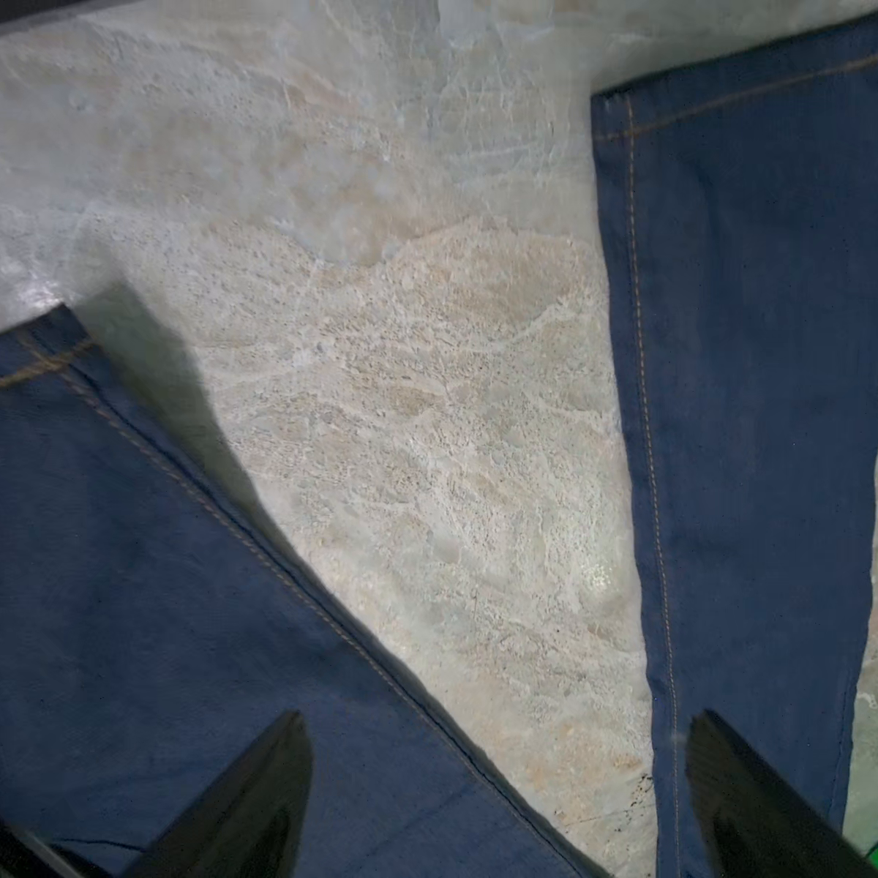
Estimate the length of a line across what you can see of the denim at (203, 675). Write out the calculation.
Real size ~ 17.0 cm
Endpoints: (36, 831), (308, 578)
Size in pixels = sqrt((308 - 36)**2 + (831 - 578)**2) = 371 px
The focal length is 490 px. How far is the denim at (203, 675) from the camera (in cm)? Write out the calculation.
Distance from the camera = focal length * real size / size in pixels = 490 * 17.0 / 371 = 22.5 cm
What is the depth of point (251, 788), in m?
0.072
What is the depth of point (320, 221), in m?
0.183
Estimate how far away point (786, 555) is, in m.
0.322
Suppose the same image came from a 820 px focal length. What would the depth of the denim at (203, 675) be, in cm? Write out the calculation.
Distance from the camera = focal length * real size / size in pixels = 820 * 17.0 / 371 = 37.6 cm
